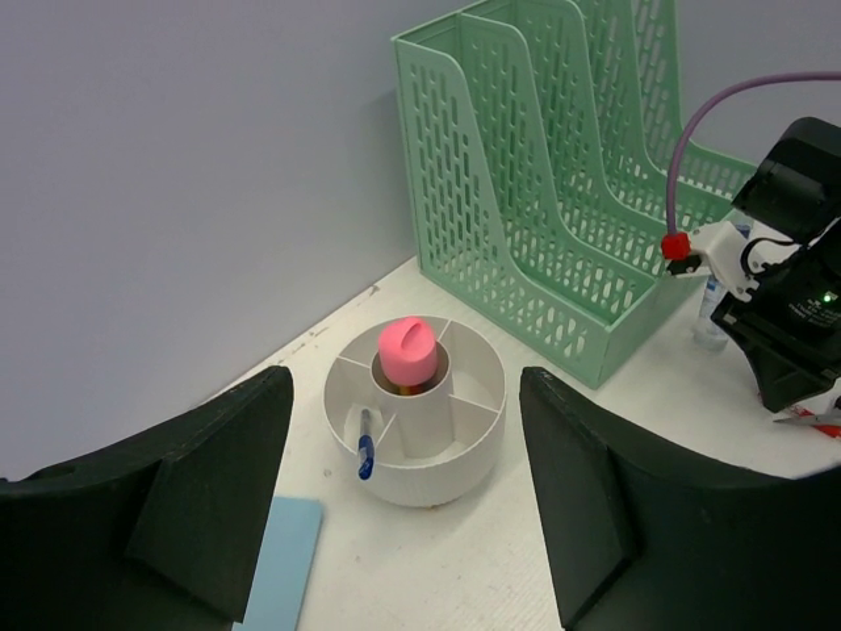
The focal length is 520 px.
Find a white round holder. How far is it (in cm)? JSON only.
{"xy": [436, 437], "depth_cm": 41.8}
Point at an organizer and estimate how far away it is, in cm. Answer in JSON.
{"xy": [542, 235], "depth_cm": 55.6}
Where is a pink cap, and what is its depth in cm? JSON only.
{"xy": [408, 341], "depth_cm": 35.8}
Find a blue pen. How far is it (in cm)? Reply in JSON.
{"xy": [365, 443], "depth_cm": 36.5}
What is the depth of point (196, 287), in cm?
46.5
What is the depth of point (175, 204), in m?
0.415
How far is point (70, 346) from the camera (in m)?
0.411
